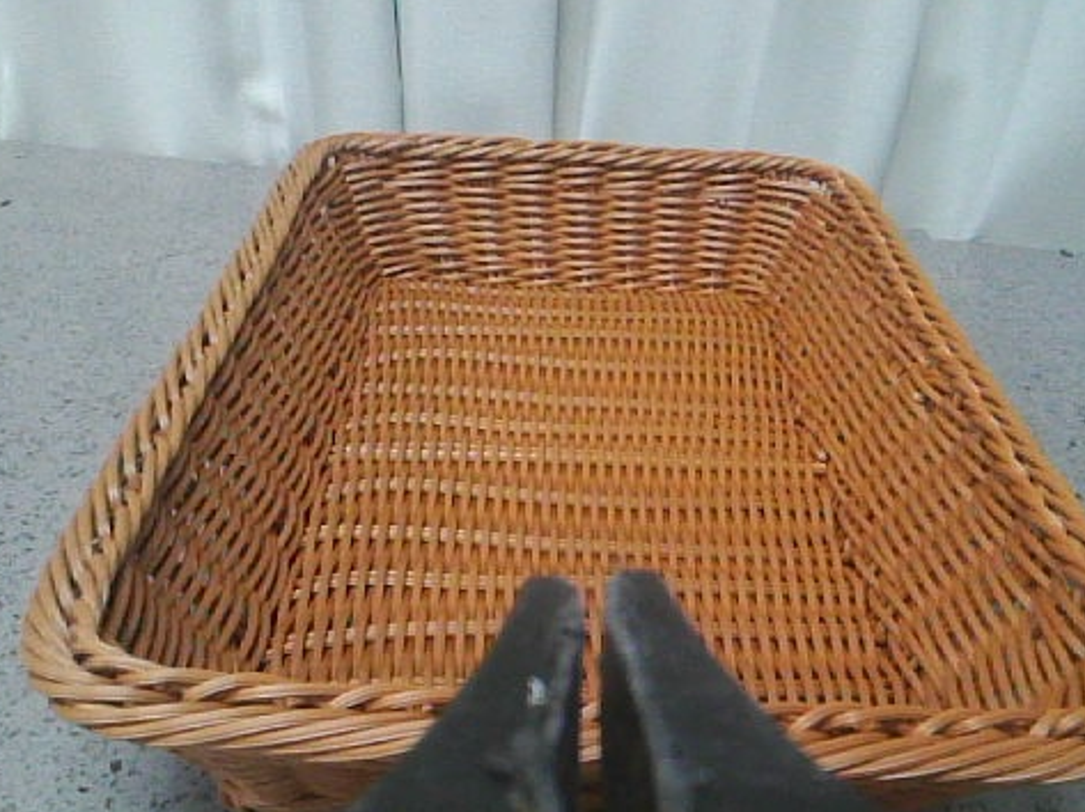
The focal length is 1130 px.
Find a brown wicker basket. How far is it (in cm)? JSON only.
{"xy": [203, 686], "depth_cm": 21.0}
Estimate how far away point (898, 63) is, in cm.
58.6
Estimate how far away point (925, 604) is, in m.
0.310
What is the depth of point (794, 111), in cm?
59.7
